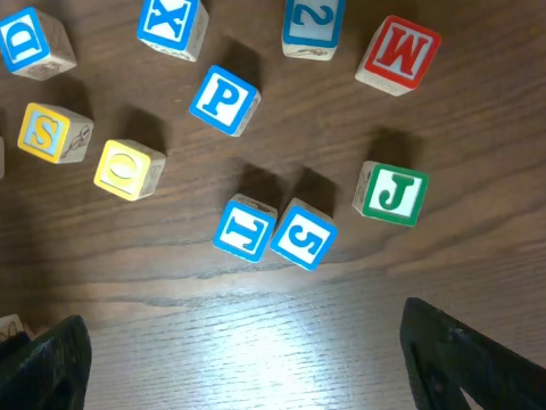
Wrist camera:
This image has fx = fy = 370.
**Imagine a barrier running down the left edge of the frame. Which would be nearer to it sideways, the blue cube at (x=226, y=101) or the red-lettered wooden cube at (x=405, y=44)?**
The blue cube.

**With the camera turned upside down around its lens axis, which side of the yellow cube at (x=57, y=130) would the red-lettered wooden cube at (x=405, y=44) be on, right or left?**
Left.

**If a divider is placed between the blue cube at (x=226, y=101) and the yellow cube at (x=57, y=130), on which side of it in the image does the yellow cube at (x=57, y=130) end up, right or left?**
Left.

